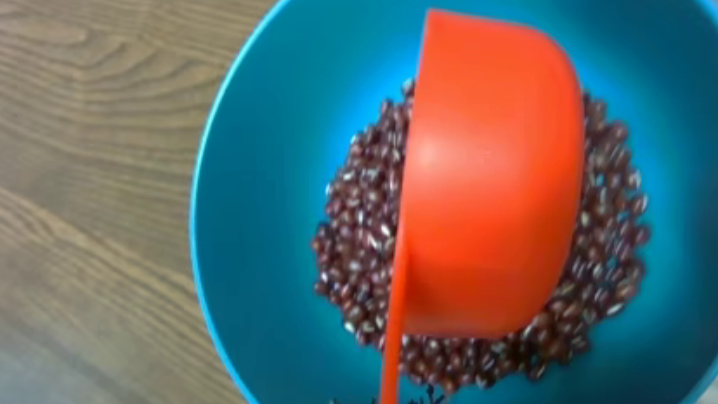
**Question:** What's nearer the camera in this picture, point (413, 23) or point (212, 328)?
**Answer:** Point (212, 328)

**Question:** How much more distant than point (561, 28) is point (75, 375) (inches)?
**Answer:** About 6.3 inches

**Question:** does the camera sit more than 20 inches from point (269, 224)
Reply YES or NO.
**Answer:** NO

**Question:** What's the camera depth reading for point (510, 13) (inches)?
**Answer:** About 7.7 inches

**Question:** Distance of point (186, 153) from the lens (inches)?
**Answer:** About 13.4 inches

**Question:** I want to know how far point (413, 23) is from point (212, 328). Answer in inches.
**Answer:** About 5.0 inches

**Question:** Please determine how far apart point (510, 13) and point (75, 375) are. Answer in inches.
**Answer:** About 12.7 inches

